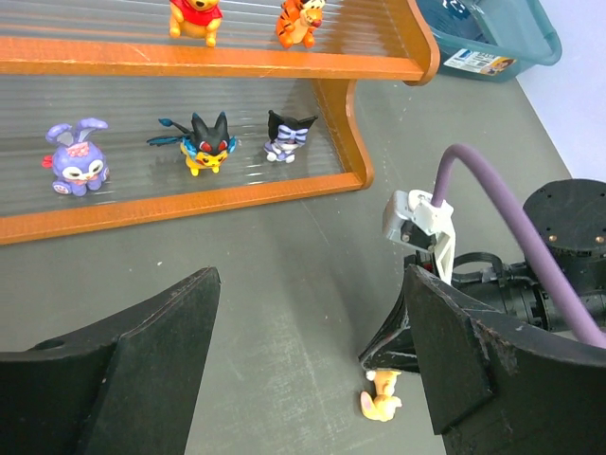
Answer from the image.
TCP to the black-and-yellow toy at (204, 143) along tool axis (cm)	17.5
approach-axis distance from the fingertips to the black-and-white toy at (287, 136) (cm)	21.9
fingertip plane to the purple bunny (cm)	13.1
L/R offset from the jaws to the black-and-yellow toy at (204, 143) (cm)	left by 9.0
fingertip-to-purple bunny lateral offset (cm)	left by 17.4
lateral correction for the black-and-white toy at (287, 136)	left
